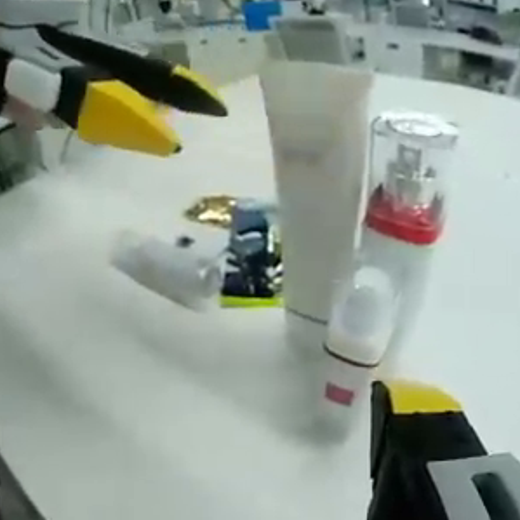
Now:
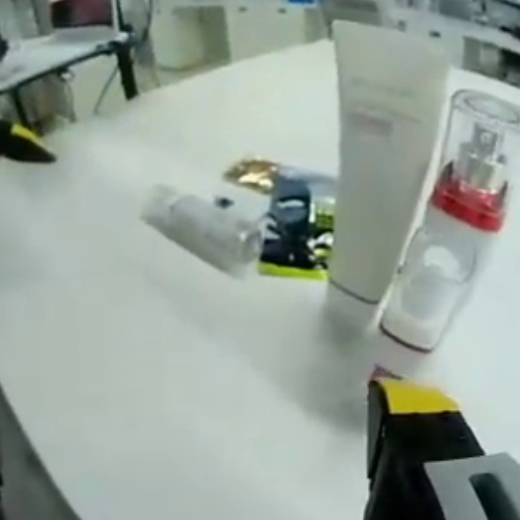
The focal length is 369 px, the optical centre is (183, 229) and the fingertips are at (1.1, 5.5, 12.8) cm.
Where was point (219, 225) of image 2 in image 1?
[180, 264]
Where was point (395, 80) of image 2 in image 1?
[319, 113]
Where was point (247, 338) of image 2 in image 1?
[213, 368]
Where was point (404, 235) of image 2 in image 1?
[348, 256]
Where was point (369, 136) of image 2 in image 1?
[301, 168]
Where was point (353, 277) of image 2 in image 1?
[304, 302]
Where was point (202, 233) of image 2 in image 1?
[165, 273]
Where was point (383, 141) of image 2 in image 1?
[315, 172]
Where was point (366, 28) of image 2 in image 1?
[292, 65]
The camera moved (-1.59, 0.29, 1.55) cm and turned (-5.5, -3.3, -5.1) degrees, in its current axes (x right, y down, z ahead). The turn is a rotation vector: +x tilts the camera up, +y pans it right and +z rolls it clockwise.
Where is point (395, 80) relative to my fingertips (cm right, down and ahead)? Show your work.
Match in image 1: (319, 113)
Lens distortion: too large to triangulate
Depth by eye ≈ 13.6 cm
Right of the camera ≈ 9.5 cm
Down from the camera ≈ -6.7 cm
Offset = (right, down, depth) - fingertips = (9.5, -6.7, 13.6) - (1.1, 5.5, 12.8) = (8.4, -12.2, 0.8) cm
Would closing now pinch that exact spot? no
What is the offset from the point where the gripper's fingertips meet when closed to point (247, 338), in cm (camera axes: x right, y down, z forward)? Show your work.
Match in image 1: (213, 368)
Lens distortion: too large to triangulate
Depth by eye ≈ 24.0 cm
Right of the camera ≈ 4.4 cm
Down from the camera ≈ 7.4 cm
Offset = (right, down, depth) - fingertips = (4.4, 7.4, 24.0) - (1.1, 5.5, 12.8) = (3.3, 1.9, 11.2) cm
Would closing now pinch that exact spot? no
